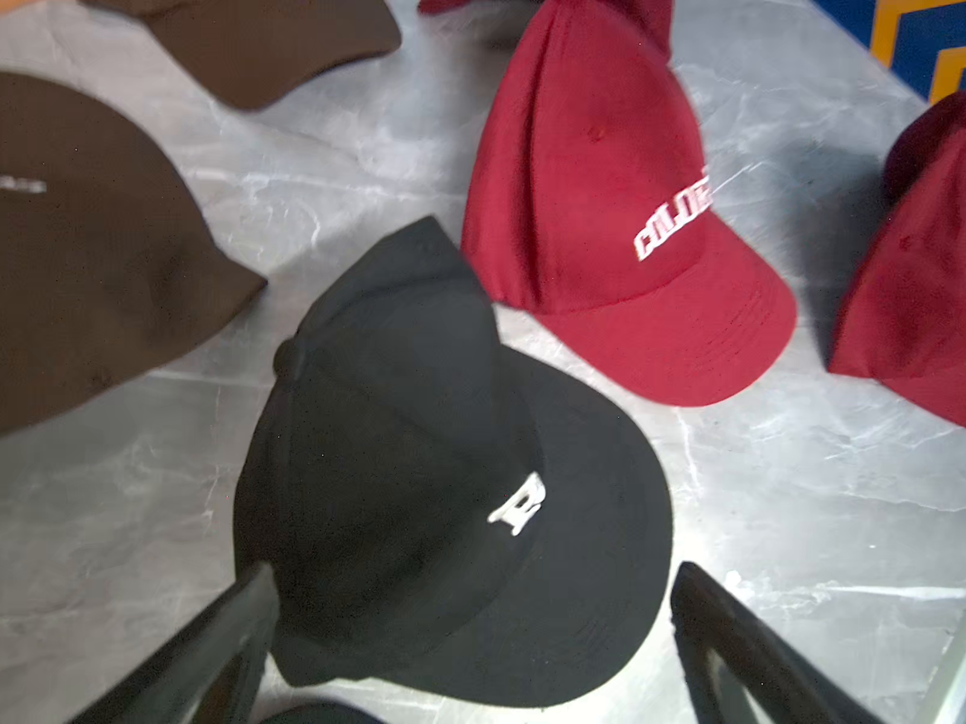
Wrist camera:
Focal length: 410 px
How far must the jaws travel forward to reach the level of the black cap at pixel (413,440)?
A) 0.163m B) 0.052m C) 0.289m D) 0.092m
B)
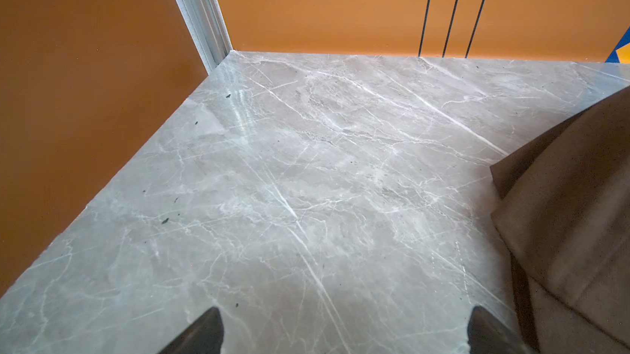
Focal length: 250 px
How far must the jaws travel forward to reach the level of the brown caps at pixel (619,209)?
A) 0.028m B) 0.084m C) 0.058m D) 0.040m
D)
